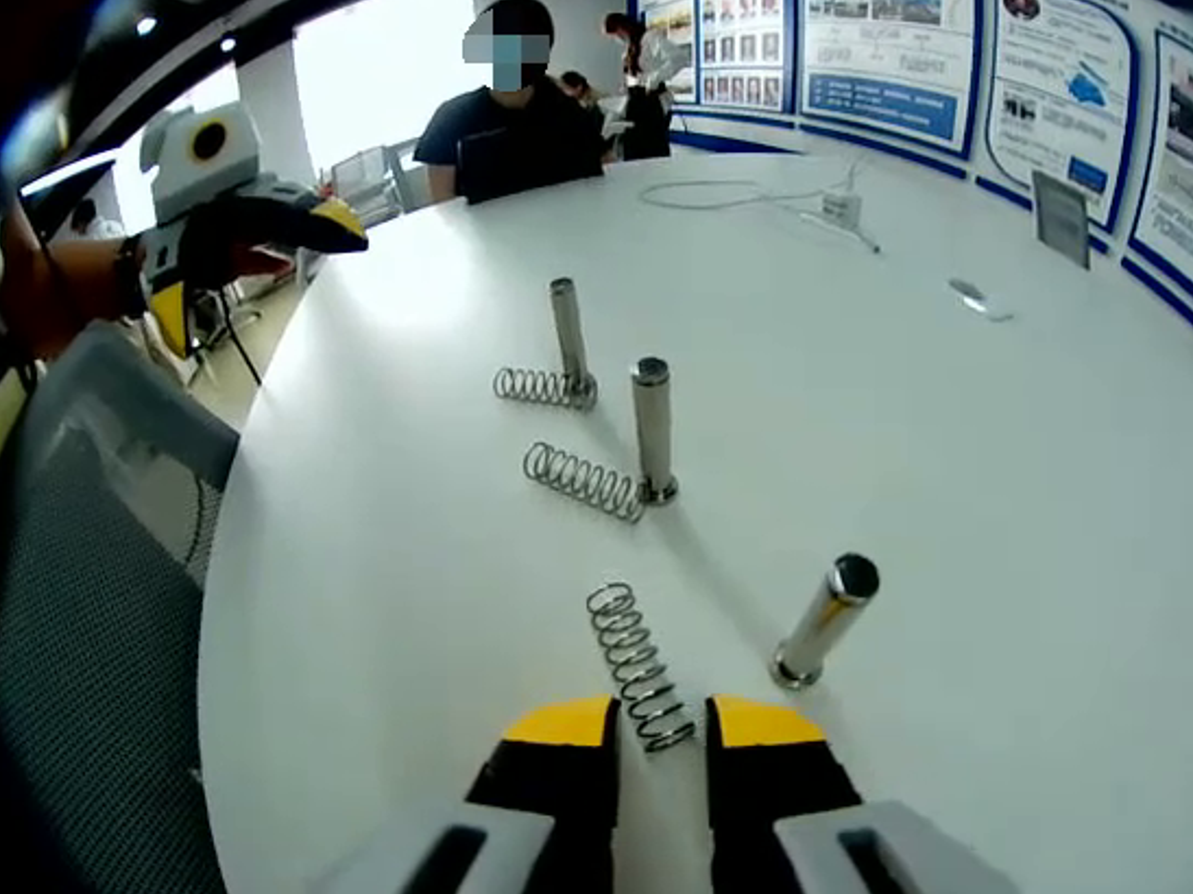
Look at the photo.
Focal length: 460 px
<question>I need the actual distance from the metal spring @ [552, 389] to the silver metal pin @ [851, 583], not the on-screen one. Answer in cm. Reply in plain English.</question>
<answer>Best guess: 18.0cm.</answer>
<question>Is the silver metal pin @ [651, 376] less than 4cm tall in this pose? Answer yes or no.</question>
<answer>no</answer>
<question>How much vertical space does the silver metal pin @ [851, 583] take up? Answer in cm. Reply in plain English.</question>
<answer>I'd say 5.8cm.</answer>
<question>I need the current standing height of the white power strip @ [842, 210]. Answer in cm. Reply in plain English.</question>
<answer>It's 3.5cm tall.</answer>
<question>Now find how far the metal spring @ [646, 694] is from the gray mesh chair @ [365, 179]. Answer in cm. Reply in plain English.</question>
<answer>It's about 368.7cm.</answer>
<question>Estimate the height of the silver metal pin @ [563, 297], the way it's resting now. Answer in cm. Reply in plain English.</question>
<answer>Its top is 5.6cm up.</answer>
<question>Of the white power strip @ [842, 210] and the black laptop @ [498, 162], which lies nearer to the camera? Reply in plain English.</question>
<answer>The nearer one is the white power strip.</answer>
